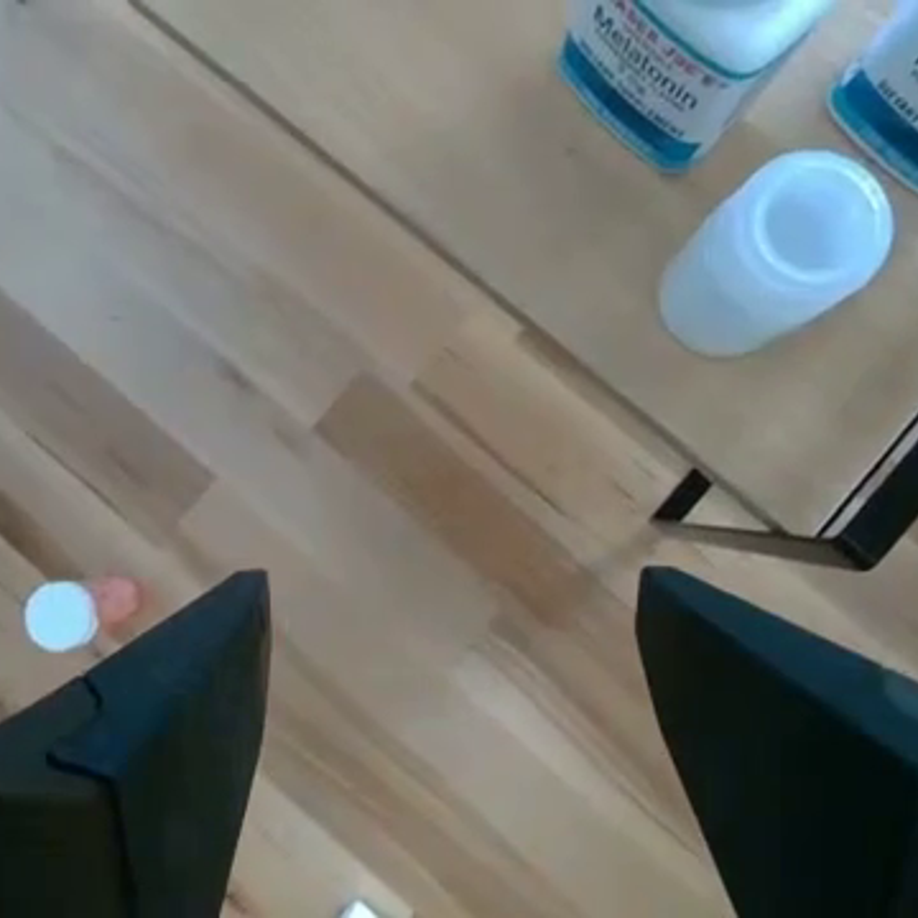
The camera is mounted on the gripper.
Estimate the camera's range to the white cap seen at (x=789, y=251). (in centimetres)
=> 16.3 centimetres
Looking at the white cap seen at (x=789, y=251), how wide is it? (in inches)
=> 1.2 inches
